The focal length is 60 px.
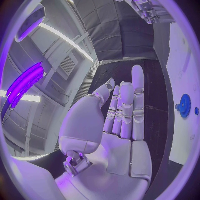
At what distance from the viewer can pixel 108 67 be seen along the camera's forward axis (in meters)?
1.194

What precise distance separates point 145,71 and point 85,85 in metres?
1.290

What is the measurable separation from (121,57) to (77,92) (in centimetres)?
125.8

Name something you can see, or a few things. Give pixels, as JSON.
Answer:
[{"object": "blue gear", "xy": [185, 105]}]

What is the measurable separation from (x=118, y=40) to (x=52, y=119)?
2.783m

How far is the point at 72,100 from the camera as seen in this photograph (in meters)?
1.627

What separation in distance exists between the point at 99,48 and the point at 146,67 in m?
0.993

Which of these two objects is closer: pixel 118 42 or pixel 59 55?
pixel 118 42

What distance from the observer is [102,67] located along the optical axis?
129.5 cm

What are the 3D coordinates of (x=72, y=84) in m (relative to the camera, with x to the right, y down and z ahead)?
(-1.051, -0.469, 1.916)

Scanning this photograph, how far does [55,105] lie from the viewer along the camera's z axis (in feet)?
4.975

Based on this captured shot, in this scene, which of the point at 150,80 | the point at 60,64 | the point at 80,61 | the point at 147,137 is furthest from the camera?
the point at 80,61

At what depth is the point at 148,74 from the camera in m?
0.731

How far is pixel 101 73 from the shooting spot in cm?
122.1

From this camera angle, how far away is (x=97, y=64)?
141.8 centimetres

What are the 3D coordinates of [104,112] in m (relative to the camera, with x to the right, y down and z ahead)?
(0.044, 0.138, 0.821)

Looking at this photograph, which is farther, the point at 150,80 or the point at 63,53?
the point at 63,53

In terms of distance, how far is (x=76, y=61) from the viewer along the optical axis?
1889mm
